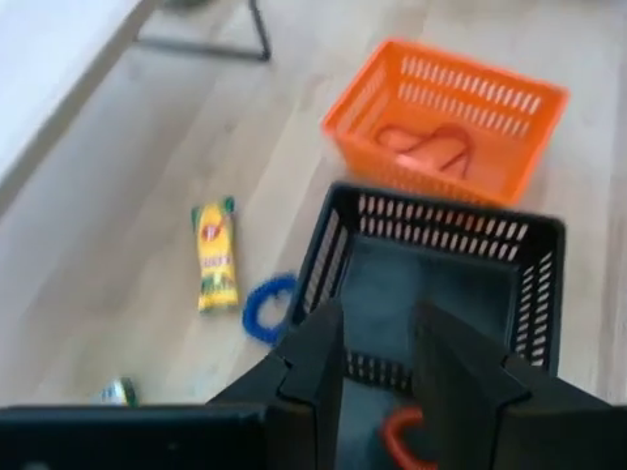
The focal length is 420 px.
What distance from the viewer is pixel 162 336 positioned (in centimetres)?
32.7

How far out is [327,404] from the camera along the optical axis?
0.232 ft

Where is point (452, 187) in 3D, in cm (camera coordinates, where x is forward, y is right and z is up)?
(28.3, 9.5, 3.2)

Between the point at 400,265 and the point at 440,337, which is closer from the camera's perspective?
the point at 440,337

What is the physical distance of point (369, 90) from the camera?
0.36m

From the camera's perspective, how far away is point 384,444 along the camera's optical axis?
0.26m

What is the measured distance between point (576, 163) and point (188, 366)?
1.129ft

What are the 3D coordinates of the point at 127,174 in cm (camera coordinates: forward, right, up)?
(41.0, -17.6, 5.8)

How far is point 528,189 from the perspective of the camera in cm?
33.1

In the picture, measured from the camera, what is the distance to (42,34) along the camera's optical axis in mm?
277

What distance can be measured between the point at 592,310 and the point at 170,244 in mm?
328

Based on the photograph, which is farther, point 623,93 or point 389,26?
point 389,26

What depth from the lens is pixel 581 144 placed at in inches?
13.48

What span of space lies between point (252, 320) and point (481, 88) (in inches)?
10.09

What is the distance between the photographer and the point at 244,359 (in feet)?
1.01

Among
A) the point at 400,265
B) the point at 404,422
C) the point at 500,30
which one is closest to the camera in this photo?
the point at 404,422

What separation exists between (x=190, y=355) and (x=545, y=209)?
0.29m

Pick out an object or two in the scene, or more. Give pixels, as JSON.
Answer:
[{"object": "blue band", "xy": [263, 311]}, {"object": "orange-red band", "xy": [401, 438]}]
